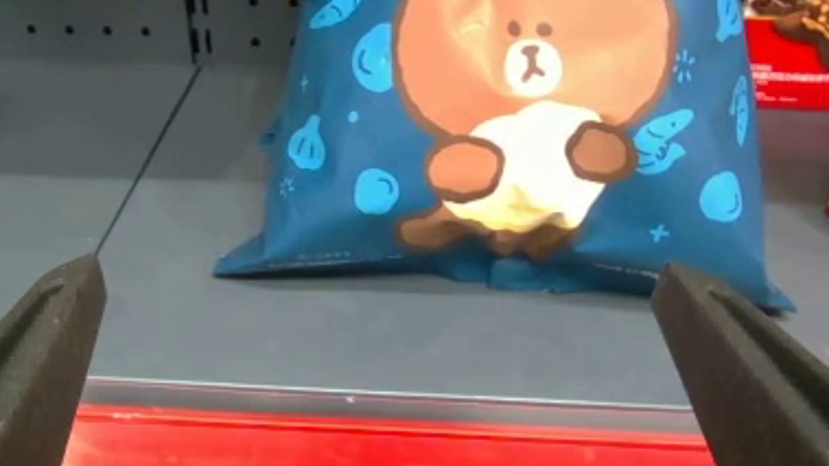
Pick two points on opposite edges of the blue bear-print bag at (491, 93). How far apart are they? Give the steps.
Actual size ≈ 16.2 cm
Opposite edges: (290, 81), (753, 110)
Apparent size = √((753 - 290)² + (110 - 81)²) = 464 px
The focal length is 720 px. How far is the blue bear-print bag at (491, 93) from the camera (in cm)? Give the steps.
Depth = focal length × actual size / apparent size = 720 × 16.2 / 464 = 25.1 cm
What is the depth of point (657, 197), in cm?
23.5
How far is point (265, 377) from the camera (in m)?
0.238
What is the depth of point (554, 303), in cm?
27.1
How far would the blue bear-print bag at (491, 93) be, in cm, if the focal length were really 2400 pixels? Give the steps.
Depth = focal length × actual size / apparent size = 2400 × 16.2 / 464 = 83.8 cm
